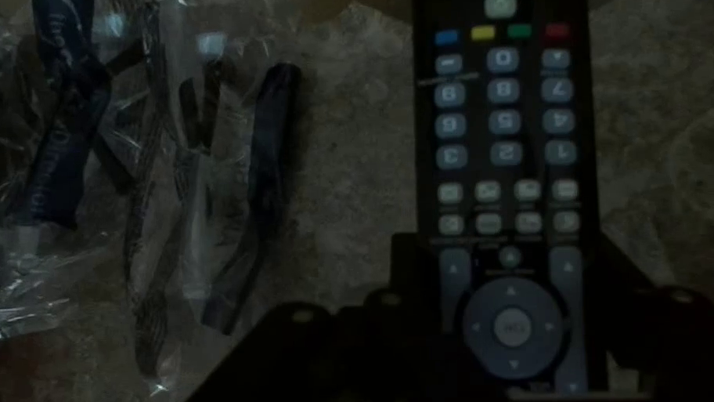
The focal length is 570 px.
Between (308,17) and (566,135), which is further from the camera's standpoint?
(308,17)

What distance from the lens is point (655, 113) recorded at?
0.713 feet

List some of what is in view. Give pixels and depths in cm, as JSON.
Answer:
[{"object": "table", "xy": [356, 143], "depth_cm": 25.7}, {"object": "black remote control", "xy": [504, 120], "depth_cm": 14.6}]

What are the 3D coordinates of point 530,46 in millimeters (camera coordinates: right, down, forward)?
(45, -40, 145)

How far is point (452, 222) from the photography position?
0.487ft

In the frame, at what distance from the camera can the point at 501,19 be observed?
0.483ft

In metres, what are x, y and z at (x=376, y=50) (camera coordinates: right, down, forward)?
(0.009, -0.067, 0.256)

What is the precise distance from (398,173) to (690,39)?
0.420 feet

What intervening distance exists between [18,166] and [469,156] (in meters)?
0.222

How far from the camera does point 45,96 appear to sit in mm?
295

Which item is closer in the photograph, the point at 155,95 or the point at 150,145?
the point at 155,95

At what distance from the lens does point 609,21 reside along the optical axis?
0.226 m

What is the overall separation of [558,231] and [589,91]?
1.45 inches

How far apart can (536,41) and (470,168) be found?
1.45 inches

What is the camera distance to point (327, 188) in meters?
0.260

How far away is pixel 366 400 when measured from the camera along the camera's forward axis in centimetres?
12.3

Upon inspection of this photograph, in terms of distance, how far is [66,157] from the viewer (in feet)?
0.814

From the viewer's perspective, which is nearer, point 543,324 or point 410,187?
point 543,324
